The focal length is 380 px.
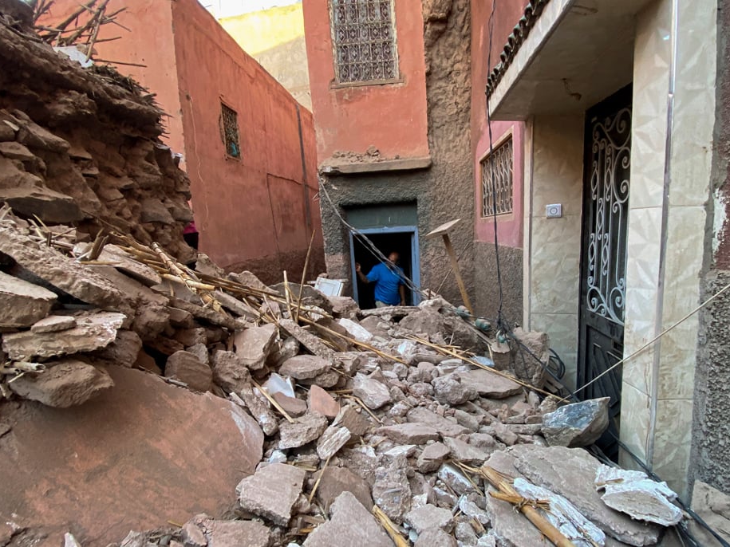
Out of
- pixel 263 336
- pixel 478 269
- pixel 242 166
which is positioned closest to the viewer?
pixel 263 336

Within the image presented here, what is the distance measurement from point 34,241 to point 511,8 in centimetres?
421

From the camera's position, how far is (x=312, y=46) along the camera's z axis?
287 inches

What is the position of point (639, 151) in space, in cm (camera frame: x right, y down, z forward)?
(137, -61, 180)

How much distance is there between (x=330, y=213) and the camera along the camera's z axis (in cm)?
769

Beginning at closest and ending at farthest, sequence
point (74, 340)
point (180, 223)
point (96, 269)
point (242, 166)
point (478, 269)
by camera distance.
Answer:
point (74, 340) → point (96, 269) → point (180, 223) → point (478, 269) → point (242, 166)

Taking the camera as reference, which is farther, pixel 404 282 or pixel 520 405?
pixel 404 282

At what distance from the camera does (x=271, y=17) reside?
18.8 metres

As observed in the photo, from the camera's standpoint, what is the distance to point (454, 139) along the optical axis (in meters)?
7.17

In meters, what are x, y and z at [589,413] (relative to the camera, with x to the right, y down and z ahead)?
(1.31, 0.81, 2.12)

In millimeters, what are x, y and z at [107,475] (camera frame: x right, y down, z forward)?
(-913, 723, 1449)

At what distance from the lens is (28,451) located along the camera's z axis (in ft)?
4.58

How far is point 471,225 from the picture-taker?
706 cm

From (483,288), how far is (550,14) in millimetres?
4714

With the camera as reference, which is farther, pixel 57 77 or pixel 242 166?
pixel 242 166

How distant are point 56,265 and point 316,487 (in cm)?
136

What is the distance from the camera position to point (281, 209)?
10651 mm

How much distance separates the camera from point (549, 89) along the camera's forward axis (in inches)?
113

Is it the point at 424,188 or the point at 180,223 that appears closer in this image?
the point at 180,223

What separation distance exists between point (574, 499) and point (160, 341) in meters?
2.11

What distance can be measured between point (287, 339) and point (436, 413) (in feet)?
3.60

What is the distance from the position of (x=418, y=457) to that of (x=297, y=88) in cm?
1989

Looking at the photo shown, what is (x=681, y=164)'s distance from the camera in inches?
62.7
